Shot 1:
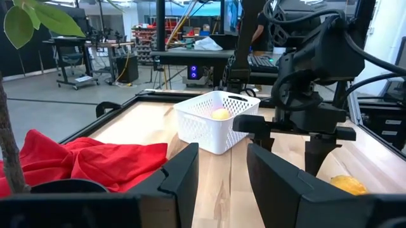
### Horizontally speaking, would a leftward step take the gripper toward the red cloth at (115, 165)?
yes

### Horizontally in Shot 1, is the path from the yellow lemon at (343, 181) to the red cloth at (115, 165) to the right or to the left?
left

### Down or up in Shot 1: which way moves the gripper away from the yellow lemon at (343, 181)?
up

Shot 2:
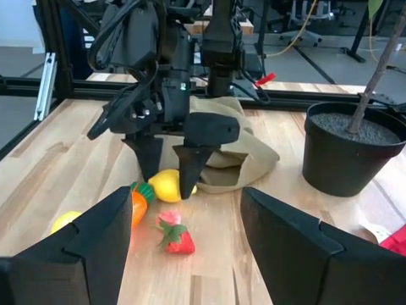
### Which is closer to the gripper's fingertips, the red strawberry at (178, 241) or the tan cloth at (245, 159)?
the red strawberry

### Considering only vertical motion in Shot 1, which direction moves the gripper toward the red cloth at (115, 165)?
down

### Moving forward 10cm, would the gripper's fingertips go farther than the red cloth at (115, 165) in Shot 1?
no

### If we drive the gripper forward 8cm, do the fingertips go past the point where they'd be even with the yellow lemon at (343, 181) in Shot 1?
no

